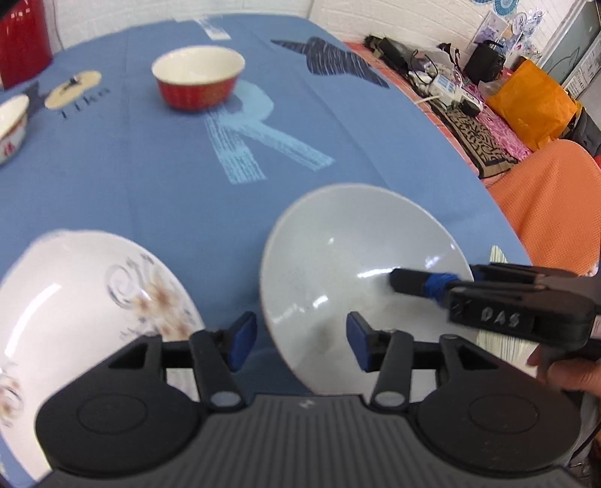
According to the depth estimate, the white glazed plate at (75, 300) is 0.14 m from the camera.
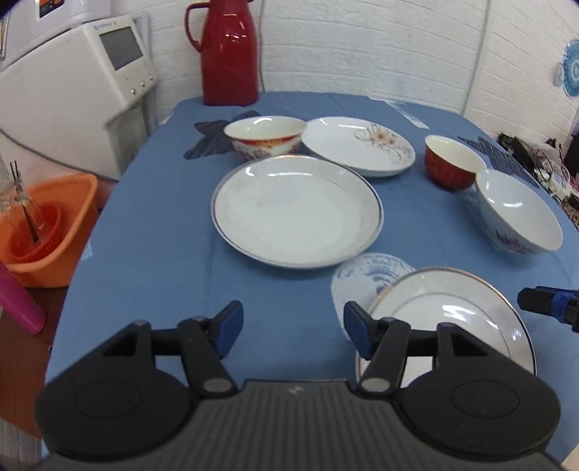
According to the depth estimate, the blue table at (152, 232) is 0.27 m from the camera.
